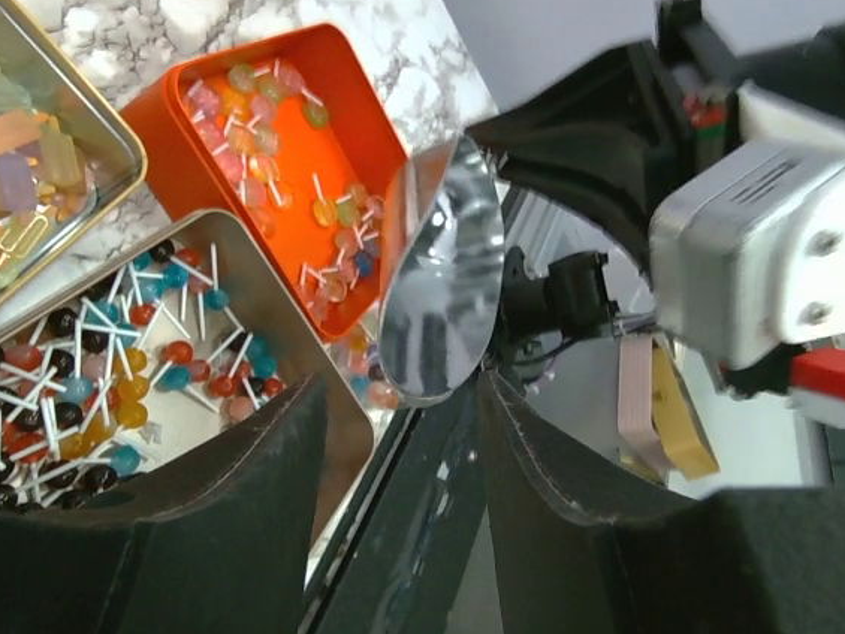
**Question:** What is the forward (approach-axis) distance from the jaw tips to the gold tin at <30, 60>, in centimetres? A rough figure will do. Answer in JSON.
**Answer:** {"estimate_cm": 19}

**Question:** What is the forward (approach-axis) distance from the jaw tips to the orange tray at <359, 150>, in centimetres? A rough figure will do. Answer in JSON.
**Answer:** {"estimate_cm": 34}

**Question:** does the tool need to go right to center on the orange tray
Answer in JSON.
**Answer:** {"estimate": false}

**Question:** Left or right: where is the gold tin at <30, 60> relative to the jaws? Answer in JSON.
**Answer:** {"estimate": "left"}

